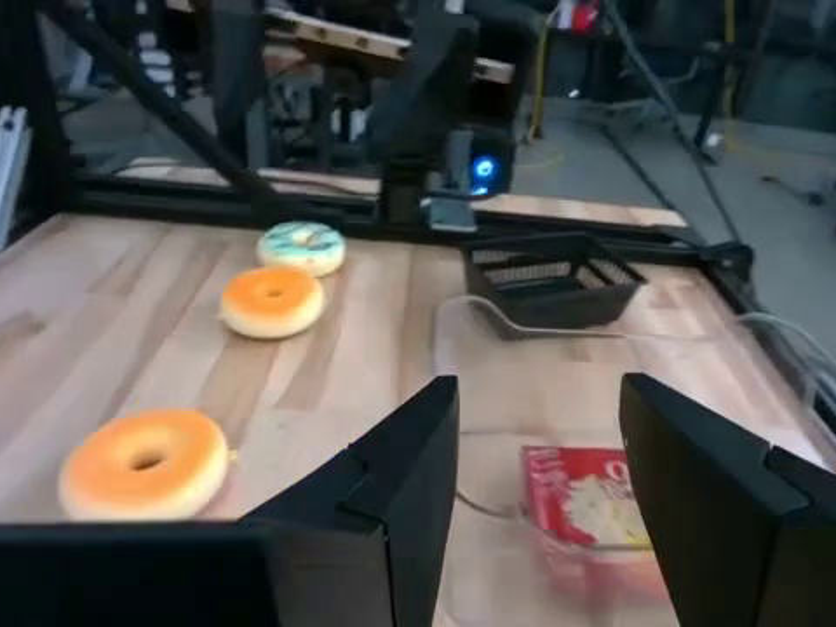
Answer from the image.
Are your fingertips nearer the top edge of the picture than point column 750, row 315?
No.
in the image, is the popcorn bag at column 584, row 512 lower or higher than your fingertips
The popcorn bag at column 584, row 512 is lower in the image.
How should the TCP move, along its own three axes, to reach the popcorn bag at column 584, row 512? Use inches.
It's 1.5 inches to the right, 6.7 inches down and 6.8 inches forward.
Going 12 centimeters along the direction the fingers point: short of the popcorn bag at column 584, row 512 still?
yes
